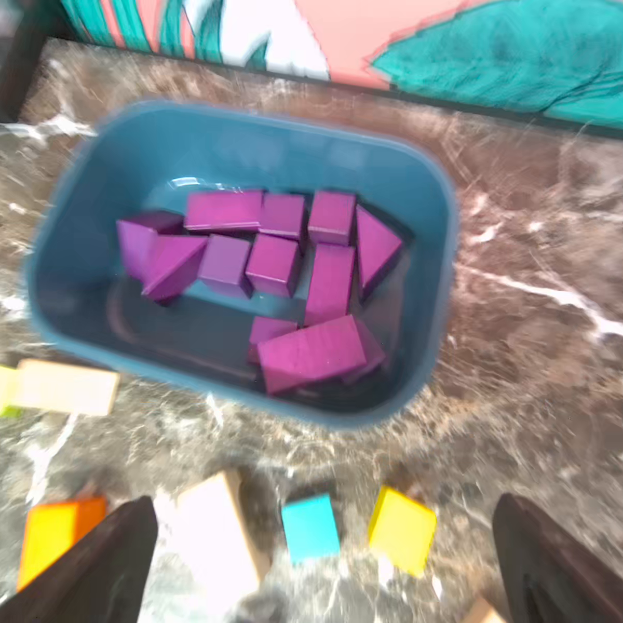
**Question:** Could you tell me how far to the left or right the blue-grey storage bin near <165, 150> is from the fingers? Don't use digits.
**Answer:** left: twelve centimetres

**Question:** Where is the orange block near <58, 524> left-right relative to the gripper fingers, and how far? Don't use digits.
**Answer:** left: fifteen centimetres

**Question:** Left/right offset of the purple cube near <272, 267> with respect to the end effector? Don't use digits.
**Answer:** left: three centimetres

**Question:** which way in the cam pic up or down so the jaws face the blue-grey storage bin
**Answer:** up

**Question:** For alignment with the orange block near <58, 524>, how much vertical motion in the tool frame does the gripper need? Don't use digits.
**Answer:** down: ten centimetres

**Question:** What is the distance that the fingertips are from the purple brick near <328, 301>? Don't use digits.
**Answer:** sixteen centimetres

